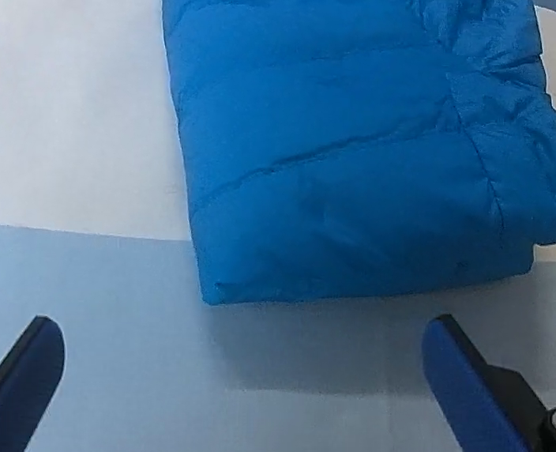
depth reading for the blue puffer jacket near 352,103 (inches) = 9.6
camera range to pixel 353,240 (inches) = 9.1
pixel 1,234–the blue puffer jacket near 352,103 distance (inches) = 8.9
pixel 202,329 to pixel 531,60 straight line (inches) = 10.3
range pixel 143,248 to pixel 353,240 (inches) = 5.1
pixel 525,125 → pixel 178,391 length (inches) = 9.7
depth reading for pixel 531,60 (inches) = 10.5
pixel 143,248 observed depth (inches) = 11.2
